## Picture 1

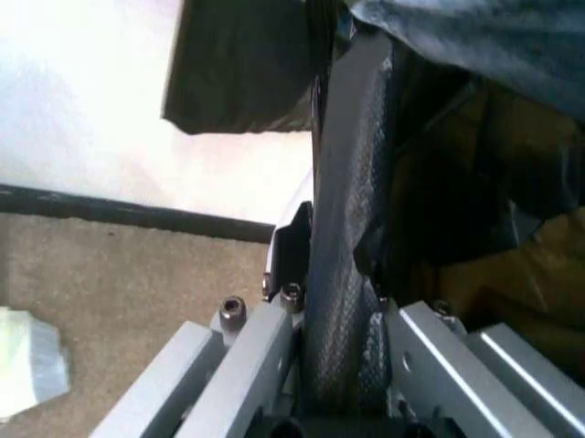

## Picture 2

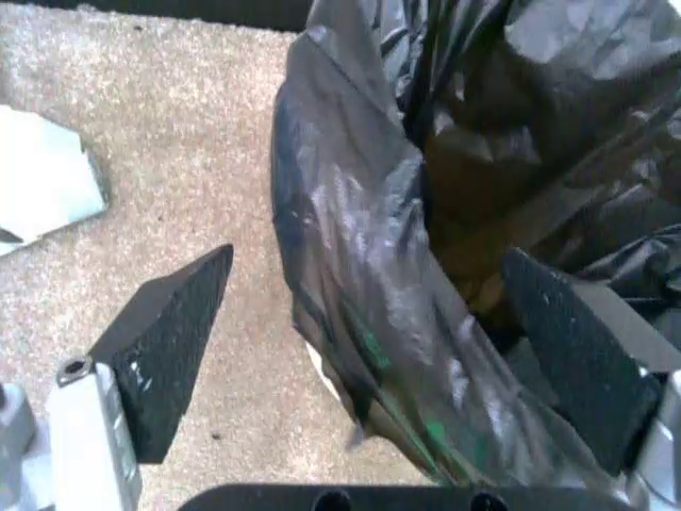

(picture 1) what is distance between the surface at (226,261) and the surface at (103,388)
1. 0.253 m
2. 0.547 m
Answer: 1.
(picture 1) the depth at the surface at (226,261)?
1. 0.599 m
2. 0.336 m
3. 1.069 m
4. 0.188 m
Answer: 1.
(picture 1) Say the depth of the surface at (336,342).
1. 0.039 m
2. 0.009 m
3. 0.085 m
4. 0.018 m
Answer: 3.
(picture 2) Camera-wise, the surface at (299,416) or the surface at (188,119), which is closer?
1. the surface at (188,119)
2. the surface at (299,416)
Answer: 2.
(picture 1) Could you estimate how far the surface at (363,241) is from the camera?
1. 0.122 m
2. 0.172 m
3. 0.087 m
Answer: 3.
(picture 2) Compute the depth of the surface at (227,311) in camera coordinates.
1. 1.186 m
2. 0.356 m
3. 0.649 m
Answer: 2.
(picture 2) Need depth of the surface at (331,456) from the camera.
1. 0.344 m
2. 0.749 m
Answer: 1.
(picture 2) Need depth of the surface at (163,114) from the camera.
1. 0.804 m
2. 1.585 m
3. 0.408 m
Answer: 3.
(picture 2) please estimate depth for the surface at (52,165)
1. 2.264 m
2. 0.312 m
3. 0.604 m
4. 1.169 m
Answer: 2.
